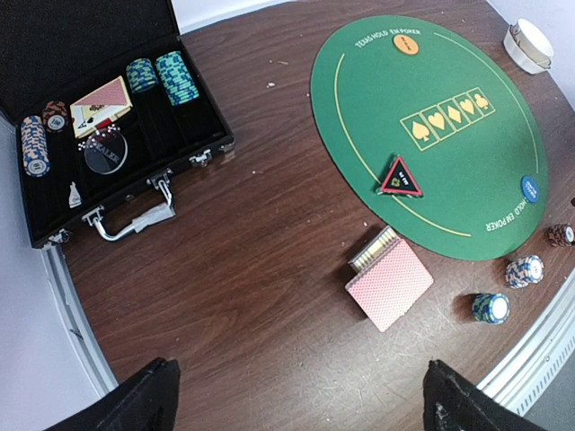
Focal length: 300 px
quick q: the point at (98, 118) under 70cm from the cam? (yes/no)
Yes
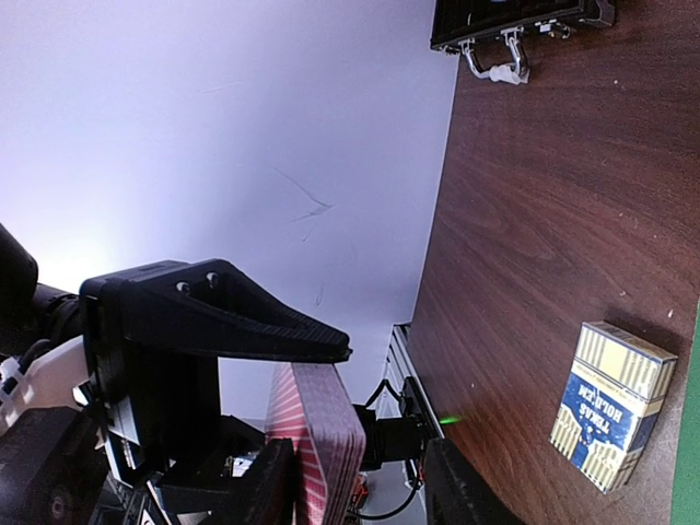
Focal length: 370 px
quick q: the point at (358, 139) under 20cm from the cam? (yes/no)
No
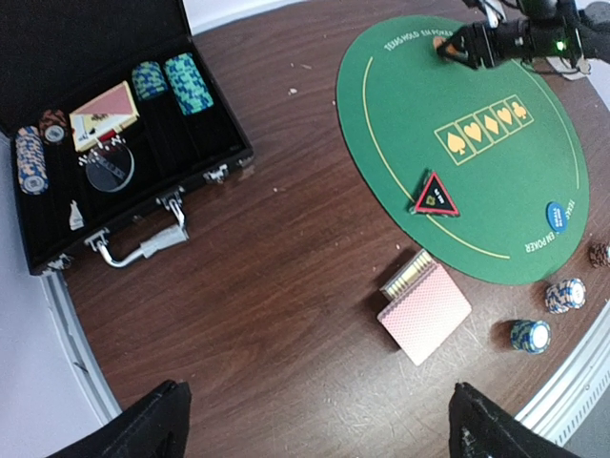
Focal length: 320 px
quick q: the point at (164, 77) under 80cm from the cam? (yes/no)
Yes
